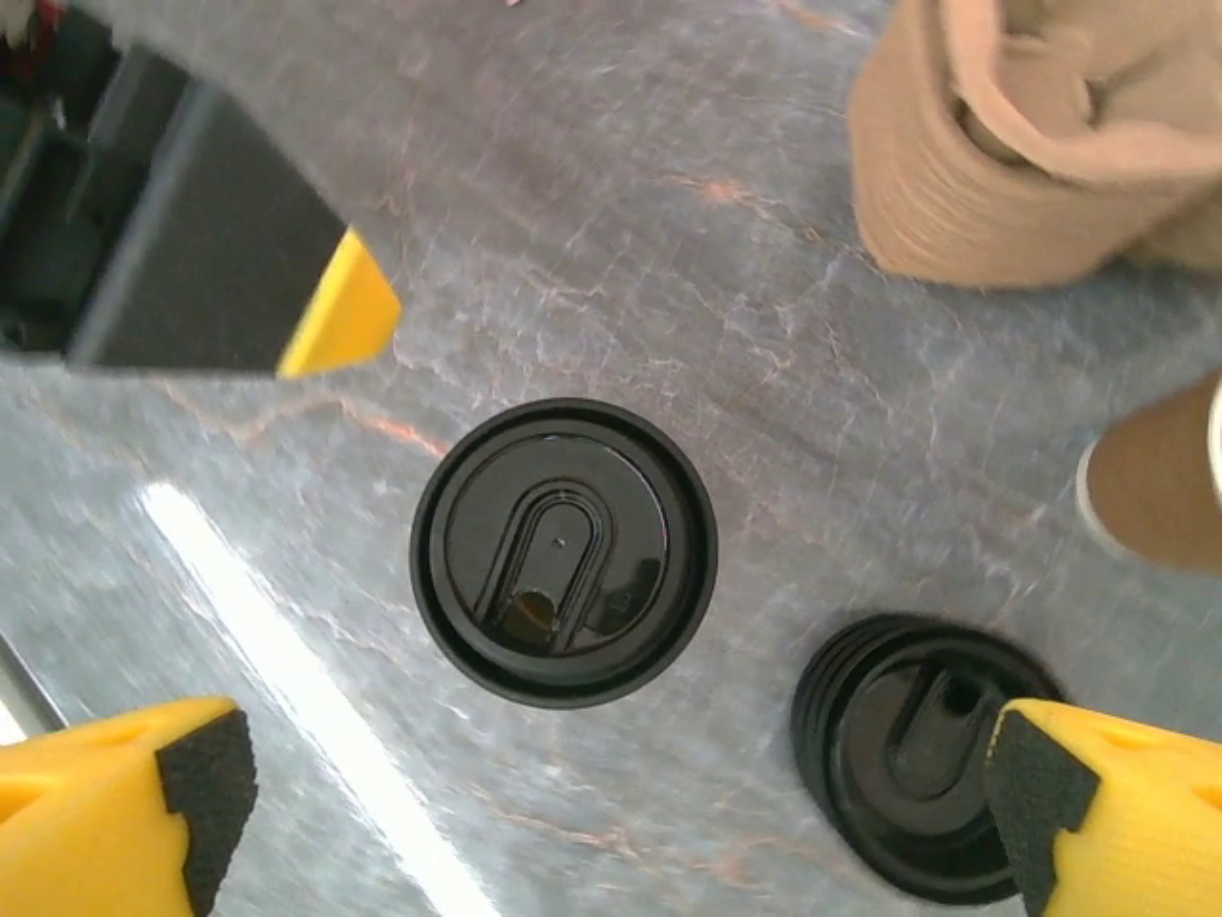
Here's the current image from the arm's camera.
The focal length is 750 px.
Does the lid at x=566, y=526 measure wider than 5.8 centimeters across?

Yep.

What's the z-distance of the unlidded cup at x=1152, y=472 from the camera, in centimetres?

Around 25.9 centimeters.

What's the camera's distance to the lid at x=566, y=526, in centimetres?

Around 21.0 centimeters.

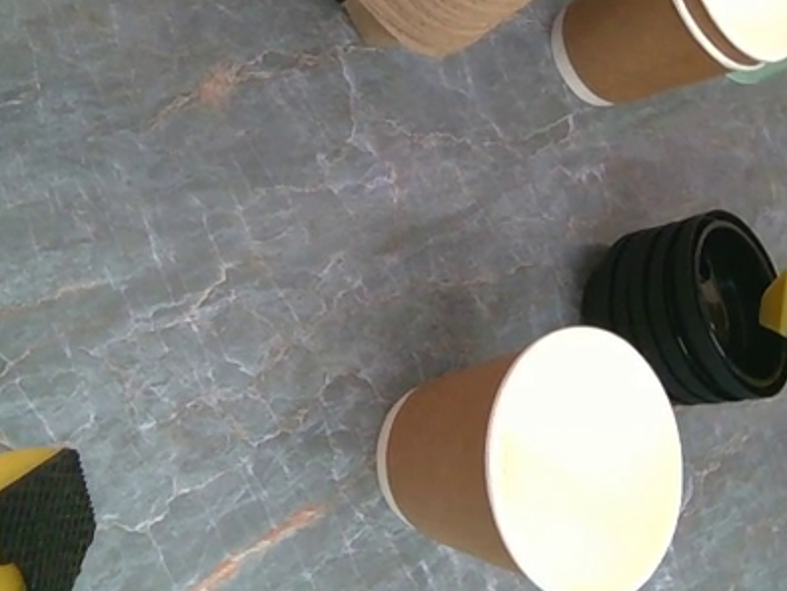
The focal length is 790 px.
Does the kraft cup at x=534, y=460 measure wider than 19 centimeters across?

Nope.

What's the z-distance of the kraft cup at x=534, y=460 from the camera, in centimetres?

Around 24.5 centimeters.

